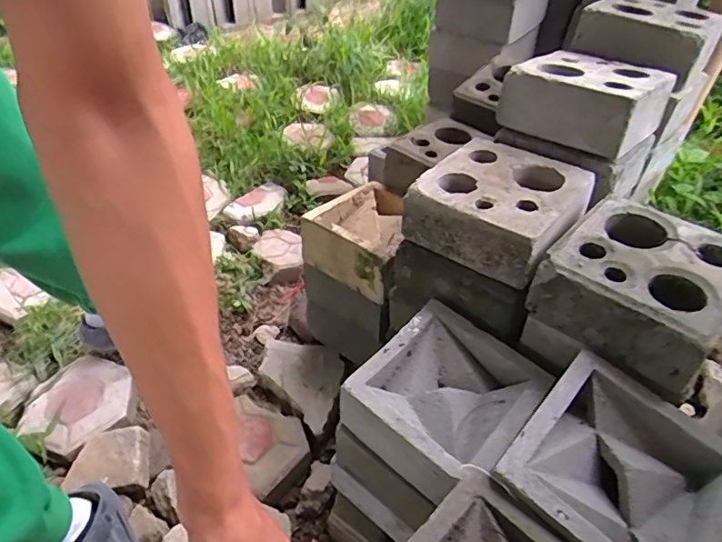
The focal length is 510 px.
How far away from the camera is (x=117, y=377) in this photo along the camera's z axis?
101.7 centimetres

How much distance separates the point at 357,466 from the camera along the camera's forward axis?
725 mm

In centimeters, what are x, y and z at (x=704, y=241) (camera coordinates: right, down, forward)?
(43.9, -3.8, 64.9)

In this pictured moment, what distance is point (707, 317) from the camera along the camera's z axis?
0.55 meters

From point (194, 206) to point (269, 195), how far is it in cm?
122.6

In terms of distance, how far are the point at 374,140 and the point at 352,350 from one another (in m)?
0.88

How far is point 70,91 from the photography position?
0.788ft

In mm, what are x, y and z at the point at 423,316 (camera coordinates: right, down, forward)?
(90, 66, 729)

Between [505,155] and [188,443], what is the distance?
24.59 inches

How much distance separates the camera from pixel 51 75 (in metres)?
0.23

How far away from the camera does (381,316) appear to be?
88.7 cm

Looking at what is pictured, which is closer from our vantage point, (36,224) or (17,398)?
(36,224)

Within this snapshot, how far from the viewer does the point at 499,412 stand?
0.65 metres

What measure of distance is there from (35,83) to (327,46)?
1773mm

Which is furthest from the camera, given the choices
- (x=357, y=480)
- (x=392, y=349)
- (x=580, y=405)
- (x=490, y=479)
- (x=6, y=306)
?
(x=6, y=306)

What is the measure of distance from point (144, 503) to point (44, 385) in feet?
1.10

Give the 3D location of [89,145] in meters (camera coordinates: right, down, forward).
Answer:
(-0.138, -0.063, 0.257)

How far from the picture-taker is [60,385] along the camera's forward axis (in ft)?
3.27

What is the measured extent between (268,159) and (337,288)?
0.76m

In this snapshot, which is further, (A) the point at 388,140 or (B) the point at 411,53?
(B) the point at 411,53

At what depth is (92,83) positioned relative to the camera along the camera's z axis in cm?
24.0

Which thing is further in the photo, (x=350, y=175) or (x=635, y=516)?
(x=350, y=175)

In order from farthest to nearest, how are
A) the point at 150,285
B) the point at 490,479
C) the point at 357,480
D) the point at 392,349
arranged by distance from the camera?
the point at 357,480, the point at 392,349, the point at 490,479, the point at 150,285
